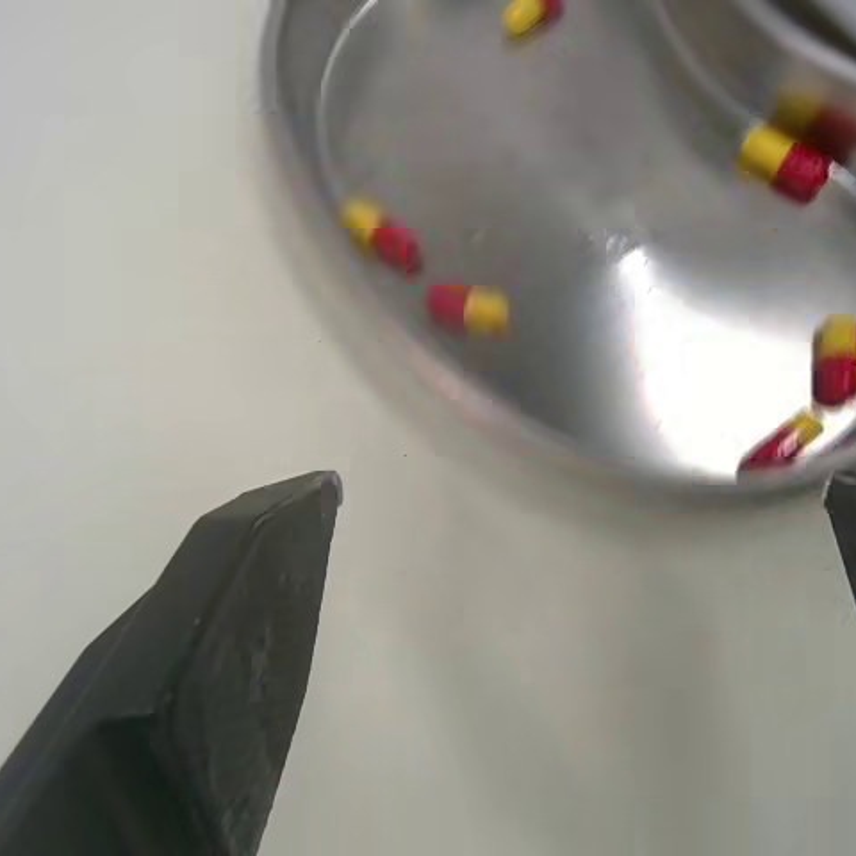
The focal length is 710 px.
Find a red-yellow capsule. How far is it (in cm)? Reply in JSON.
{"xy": [789, 164], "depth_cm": 16.9}
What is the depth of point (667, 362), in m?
0.165
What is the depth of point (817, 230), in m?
0.166
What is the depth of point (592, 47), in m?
0.190
